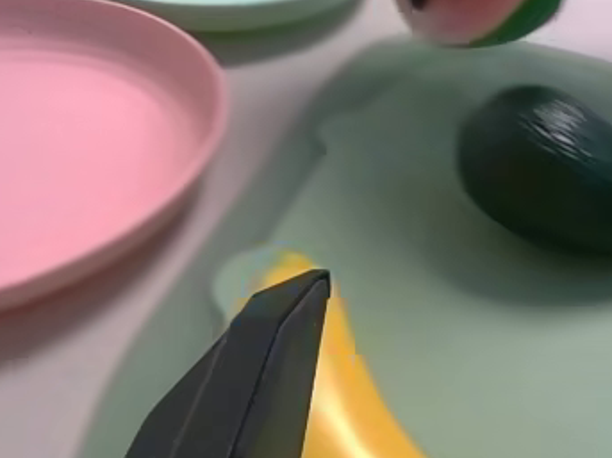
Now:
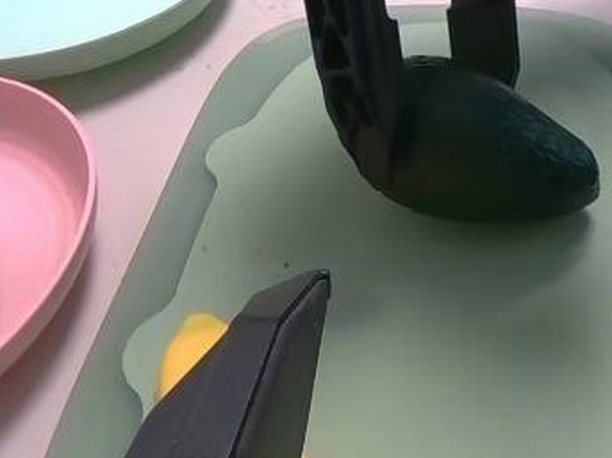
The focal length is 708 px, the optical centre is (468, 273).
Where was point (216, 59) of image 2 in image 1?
[341, 49]
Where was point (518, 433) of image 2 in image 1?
[570, 434]
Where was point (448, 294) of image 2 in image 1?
[524, 297]
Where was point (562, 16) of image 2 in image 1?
out of view
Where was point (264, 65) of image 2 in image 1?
[384, 64]
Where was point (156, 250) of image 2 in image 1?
[257, 197]
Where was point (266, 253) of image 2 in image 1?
[360, 223]
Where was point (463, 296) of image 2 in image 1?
[537, 302]
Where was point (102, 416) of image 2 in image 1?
[182, 328]
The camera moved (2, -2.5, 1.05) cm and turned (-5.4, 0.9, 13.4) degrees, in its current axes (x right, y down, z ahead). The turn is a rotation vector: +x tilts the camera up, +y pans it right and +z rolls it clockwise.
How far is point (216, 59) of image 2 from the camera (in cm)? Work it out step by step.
In image 1: (341, 49)
Lens distortion: small
Corrected for the turn = (341, 49) rotated by (5.4, -0.9, -13.4) degrees = (267, 12)
Parallax in x = 267 - 216 = 51 px
Pixels from centre = 267 - 468 = -201 px
Depth = (focal length × move right - pixels from centre × move ahead) / parallax = (708 × 2 - (-201) × 1.05) / 51 = (1416 - (-211.05)) / 51 = 1627.05 / 51 = 31.9 cm
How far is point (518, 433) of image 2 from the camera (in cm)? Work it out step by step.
In image 1: (570, 434)
Lens distortion: small
Corrected for the turn = (570, 434) rotated by (5.4, -0.9, -13.4) degrees = (584, 339)
Parallax in y = 339 - 433 = -94 px
Pixels from centre = 339 - 273 = 66 px
Depth = (focal length × move down - pixels from centre × move ahead) / parallax = (708 × (-2.5) - 66 × 1.05) / (-94) = (-1770 - 69.3) / (-94) = -1839.3 / (-94) = 19.6 cm
